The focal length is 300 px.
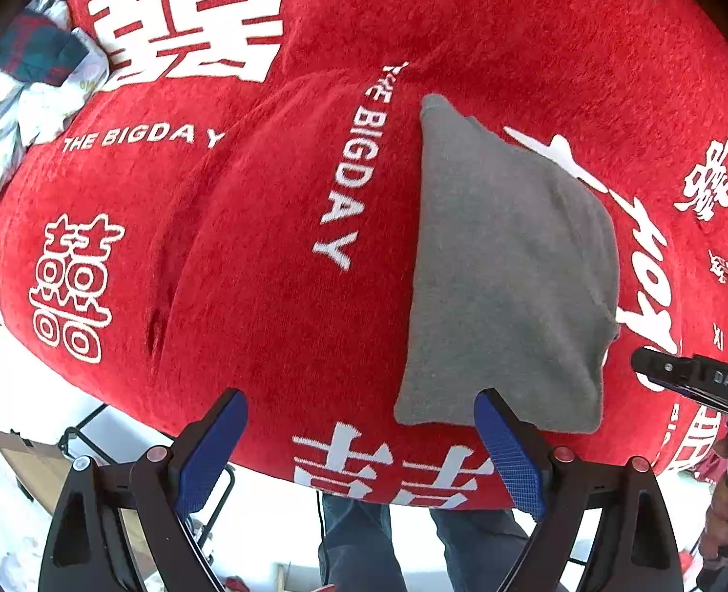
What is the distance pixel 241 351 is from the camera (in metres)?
0.244

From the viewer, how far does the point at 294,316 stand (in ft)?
0.812

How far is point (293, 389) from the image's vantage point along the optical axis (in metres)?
0.242

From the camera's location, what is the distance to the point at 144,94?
0.276 m

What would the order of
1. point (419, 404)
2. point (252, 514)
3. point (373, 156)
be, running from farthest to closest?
point (252, 514), point (373, 156), point (419, 404)

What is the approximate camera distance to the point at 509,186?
0.230 meters

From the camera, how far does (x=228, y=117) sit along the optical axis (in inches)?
11.74

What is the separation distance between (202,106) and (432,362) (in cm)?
39.4

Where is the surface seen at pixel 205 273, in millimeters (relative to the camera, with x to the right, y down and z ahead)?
(-148, -22, 256)

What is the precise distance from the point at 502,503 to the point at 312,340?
290 millimetres

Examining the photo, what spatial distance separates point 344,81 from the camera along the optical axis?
1.018 ft

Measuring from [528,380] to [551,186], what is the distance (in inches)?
7.38

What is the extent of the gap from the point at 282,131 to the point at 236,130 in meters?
0.060

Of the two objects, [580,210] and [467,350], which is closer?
[467,350]

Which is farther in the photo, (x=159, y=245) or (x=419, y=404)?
(x=159, y=245)

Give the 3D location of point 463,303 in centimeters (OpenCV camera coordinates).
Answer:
(7.1, 0.5, 20.7)

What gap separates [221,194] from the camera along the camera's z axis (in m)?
0.278

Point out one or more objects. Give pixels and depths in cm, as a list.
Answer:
- folded grey garment (509,277): 21.0 cm
- red blanket (270,286): 25.1 cm
